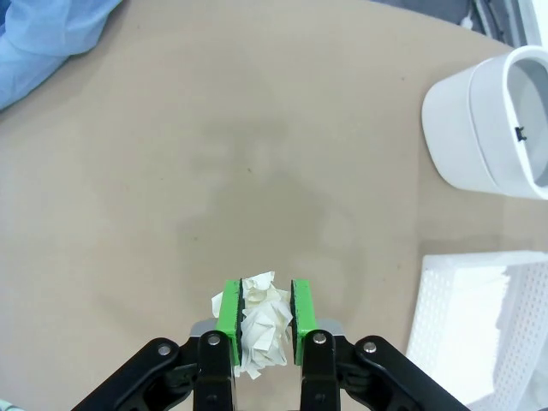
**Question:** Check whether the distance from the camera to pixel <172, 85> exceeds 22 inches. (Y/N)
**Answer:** N

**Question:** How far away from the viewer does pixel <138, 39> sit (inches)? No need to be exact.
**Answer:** 11 inches

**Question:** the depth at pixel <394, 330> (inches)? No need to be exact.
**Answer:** 13 inches

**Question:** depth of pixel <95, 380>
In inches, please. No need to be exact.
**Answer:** 13 inches

